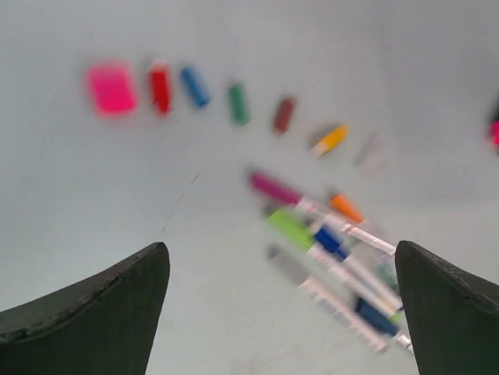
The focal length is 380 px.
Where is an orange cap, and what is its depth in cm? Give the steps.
Position in the image: (339, 202)
Edge pixels: (332, 196), (359, 223)
Span in pixels = √((359 − 332)² + (223 − 196)²) = 38 px
Actual span ≈ 3.2 cm
Depth = focal length × actual span ÷ span in pixels = 380 × 3.2 ÷ 38 = 32.0 cm
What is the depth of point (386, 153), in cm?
36.4
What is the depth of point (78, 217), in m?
0.243
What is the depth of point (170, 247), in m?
0.263
